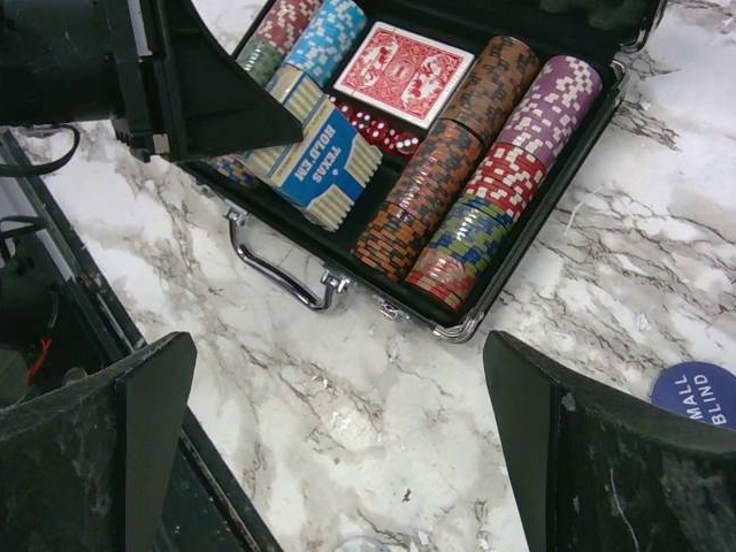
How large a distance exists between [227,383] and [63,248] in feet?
0.790

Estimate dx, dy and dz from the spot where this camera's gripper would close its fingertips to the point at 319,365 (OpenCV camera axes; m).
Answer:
(-0.028, 0.046, 0.217)

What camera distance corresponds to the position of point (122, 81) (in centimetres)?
22.7

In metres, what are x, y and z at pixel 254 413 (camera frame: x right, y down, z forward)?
(-0.086, 0.104, 0.373)

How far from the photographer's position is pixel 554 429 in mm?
96

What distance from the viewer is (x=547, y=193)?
30.9 cm

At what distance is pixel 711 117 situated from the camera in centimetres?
32.2

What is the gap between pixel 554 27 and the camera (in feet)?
1.075

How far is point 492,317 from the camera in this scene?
33.5 cm

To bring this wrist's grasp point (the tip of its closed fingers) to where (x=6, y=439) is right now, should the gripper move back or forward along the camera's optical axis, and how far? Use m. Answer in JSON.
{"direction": "back", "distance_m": 0.078}

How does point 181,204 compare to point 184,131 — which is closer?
point 184,131

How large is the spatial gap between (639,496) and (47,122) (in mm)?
273

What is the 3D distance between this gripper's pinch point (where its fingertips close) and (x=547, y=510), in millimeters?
71

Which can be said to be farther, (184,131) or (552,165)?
(552,165)

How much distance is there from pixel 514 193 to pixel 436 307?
84 millimetres

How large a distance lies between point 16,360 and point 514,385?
506mm

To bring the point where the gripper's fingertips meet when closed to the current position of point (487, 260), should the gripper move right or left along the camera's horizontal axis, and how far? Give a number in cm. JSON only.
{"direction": "right", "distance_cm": 8.2}

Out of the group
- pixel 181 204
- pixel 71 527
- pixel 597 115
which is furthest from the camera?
pixel 181 204

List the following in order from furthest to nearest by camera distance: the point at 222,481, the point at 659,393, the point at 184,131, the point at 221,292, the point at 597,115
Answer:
the point at 221,292 > the point at 222,481 > the point at 597,115 > the point at 659,393 > the point at 184,131

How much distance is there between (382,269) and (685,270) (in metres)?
0.185

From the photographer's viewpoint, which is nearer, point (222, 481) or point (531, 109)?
point (531, 109)

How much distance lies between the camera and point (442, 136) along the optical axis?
1.074ft

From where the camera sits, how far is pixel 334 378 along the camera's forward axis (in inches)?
14.16

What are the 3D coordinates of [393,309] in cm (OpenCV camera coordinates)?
(1.7, 2.2, 32.9)

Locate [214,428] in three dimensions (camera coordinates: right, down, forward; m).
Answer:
(-0.119, 0.118, 0.381)

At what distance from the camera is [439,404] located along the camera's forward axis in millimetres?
331

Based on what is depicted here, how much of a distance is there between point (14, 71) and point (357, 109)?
0.225 meters
